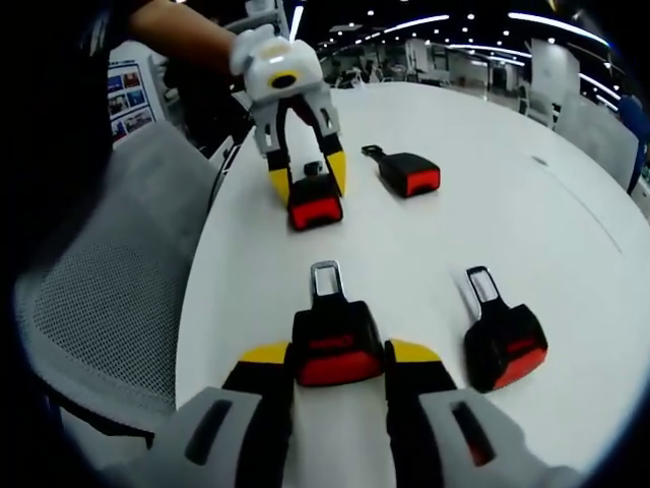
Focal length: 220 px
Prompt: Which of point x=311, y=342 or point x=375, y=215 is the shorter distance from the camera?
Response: point x=311, y=342

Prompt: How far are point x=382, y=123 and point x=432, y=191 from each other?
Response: 30.1 cm

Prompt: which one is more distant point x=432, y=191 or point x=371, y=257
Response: point x=432, y=191

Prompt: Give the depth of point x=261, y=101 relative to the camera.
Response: 17.7 cm

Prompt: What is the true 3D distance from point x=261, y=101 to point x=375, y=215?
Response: 17.2 cm

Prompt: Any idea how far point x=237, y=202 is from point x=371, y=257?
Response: 21.1 cm

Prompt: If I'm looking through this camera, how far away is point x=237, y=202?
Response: 28.0 cm

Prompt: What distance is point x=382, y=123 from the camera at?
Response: 42.3 cm

